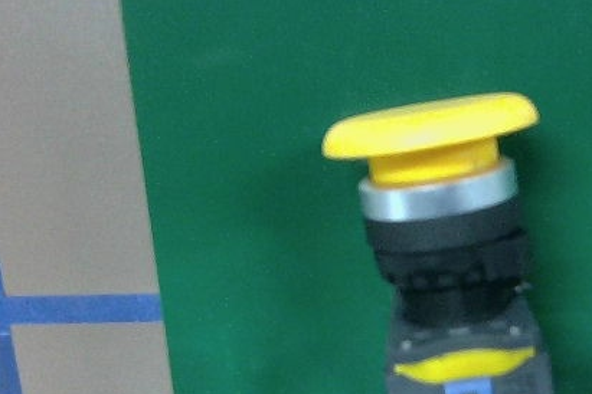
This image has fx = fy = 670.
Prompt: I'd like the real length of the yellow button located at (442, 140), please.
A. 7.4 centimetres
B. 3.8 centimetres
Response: B. 3.8 centimetres

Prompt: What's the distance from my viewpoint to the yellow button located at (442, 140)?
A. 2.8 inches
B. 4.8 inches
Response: B. 4.8 inches

